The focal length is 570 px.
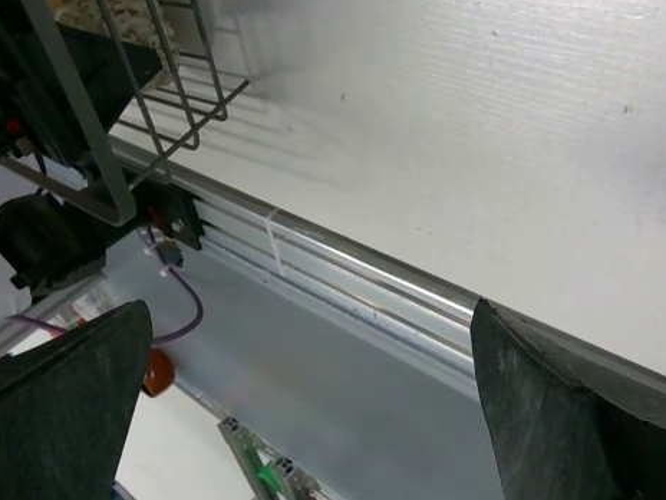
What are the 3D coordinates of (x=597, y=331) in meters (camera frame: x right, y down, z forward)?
(0.138, 0.042, 0.293)

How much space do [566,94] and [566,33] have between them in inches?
0.97

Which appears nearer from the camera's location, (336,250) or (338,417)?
(336,250)

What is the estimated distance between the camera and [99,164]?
282 millimetres

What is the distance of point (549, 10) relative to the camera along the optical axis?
212mm

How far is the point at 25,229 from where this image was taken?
491 mm

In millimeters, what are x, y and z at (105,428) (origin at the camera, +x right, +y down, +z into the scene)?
(-49, 38, 120)

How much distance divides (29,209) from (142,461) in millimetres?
1959

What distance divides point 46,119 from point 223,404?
73.2 centimetres

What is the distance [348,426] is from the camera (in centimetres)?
60.9

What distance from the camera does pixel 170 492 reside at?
2.177m

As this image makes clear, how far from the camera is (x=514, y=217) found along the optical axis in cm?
28.4

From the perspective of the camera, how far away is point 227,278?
0.571 metres

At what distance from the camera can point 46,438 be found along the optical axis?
0.312ft

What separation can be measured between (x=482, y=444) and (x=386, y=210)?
213mm

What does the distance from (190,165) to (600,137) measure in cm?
34.3

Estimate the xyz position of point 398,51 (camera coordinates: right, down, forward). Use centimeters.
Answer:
(3.1, -9.5, 26.8)

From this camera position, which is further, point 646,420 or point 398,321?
point 398,321

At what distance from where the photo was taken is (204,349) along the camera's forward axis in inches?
31.26

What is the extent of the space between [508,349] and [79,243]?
18.90 inches

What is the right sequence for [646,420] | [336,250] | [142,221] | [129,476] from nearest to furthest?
[646,420] → [336,250] → [142,221] → [129,476]

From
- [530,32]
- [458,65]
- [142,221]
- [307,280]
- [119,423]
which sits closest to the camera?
[119,423]

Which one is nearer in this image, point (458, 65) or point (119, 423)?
point (119, 423)
